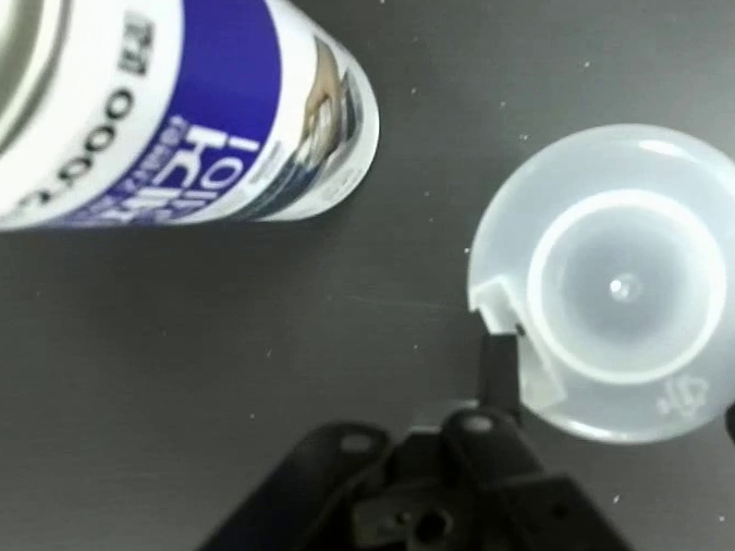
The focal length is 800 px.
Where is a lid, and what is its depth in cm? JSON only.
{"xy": [628, 252], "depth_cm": 17.6}
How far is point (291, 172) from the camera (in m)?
0.186
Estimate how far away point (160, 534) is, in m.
0.280
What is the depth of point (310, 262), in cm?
26.5
